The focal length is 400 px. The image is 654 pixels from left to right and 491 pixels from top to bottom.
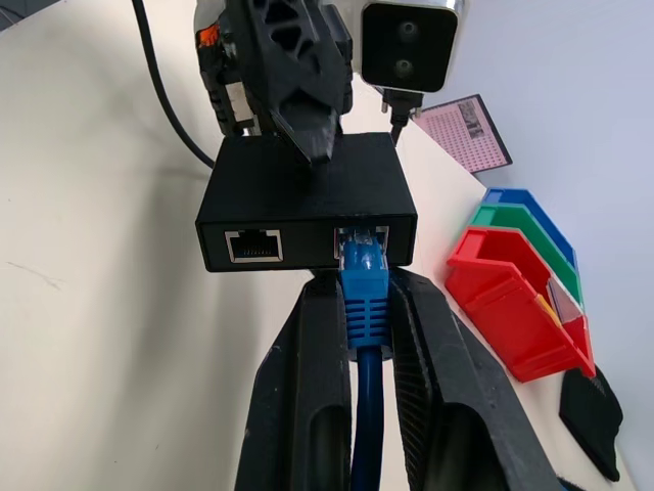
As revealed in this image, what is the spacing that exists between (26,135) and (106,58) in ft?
0.311

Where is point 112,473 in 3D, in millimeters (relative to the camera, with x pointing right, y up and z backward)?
(-82, -90, -157)

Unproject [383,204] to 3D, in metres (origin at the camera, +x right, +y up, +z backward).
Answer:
(0.017, 0.011, -0.111)

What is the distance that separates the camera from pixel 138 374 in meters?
0.183

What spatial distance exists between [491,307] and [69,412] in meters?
0.382

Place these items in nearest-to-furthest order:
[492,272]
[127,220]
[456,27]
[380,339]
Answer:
[380,339], [456,27], [127,220], [492,272]

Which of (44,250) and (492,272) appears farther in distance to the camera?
(492,272)

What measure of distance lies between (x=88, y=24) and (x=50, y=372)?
0.235 metres

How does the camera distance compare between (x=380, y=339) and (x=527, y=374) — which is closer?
(x=380, y=339)

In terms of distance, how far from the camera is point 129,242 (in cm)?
21.5

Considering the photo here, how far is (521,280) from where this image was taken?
38.7 cm

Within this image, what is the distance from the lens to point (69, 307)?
0.178 m

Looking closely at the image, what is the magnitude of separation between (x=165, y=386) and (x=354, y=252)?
13.7cm

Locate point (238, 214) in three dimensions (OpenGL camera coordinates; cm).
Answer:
(-2.2, 0.9, -11.0)

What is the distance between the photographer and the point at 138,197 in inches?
9.20

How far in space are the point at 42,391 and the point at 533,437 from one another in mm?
174

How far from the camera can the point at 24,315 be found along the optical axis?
0.165 metres

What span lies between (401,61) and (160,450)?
0.668 ft

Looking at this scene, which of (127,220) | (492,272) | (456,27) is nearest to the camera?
(456,27)

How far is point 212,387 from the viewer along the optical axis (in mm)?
204

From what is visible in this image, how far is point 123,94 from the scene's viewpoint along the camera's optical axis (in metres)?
0.265

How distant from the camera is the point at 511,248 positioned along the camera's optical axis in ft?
1.630

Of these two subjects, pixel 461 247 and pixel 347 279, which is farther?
pixel 461 247
